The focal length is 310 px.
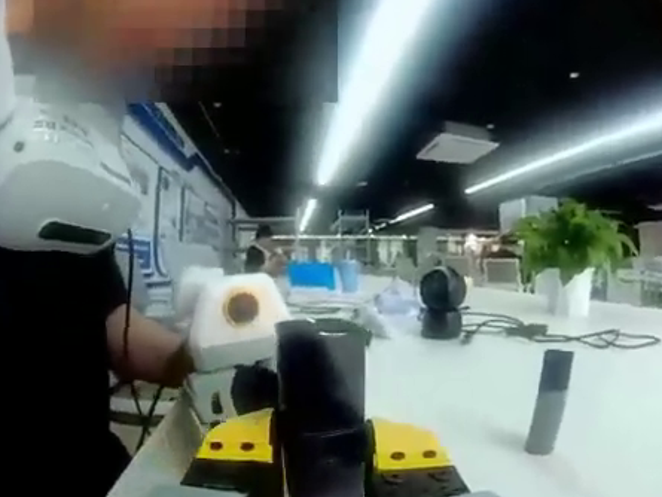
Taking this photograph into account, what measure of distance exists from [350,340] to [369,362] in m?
0.37

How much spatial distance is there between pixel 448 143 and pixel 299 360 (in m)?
4.26

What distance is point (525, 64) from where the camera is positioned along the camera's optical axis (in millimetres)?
2202

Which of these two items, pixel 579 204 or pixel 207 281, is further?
pixel 579 204

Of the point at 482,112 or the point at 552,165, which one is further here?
the point at 552,165

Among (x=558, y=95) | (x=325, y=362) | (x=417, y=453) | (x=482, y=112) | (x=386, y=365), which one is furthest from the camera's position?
(x=482, y=112)

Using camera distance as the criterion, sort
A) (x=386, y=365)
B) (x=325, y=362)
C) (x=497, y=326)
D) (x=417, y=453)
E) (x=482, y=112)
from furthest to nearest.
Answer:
(x=482, y=112) → (x=497, y=326) → (x=386, y=365) → (x=325, y=362) → (x=417, y=453)

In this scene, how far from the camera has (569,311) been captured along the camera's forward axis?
661mm

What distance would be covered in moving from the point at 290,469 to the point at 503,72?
11.244ft

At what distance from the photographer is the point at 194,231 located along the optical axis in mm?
3696

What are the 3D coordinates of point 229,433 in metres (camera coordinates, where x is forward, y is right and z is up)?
(0.080, -0.031, -0.056)

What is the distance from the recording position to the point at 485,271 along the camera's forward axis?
341.1cm

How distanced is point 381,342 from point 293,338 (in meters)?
0.50

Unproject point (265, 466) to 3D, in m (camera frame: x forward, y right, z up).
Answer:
(0.067, -0.018, -0.057)

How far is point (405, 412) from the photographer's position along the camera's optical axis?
0.885 ft

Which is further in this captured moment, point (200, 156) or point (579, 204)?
point (200, 156)

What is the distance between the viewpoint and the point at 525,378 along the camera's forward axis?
0.32m

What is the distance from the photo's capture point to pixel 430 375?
14.72 inches

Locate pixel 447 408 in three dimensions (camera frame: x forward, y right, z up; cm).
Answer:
(27.2, 11.6, -15.9)

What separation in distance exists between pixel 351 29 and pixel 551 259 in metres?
2.43

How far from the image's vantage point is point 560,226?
65.8 cm

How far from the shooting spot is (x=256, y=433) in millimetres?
81

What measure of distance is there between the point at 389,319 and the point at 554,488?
26.29 inches
